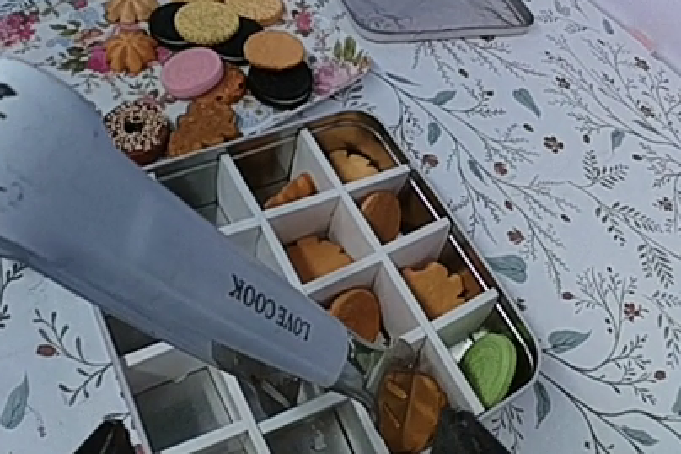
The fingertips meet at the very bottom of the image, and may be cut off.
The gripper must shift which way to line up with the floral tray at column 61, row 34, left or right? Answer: left
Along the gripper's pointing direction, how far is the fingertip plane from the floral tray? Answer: around 36.1 cm
